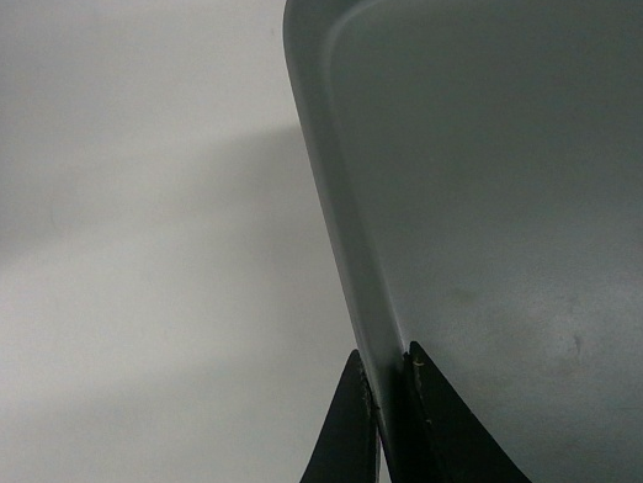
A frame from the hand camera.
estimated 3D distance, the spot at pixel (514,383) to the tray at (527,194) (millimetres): 45
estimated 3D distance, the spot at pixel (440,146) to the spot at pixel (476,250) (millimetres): 29
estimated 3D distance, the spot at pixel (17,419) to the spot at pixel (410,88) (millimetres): 170
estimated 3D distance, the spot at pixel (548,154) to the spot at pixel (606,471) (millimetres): 72
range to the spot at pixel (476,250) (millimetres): 112
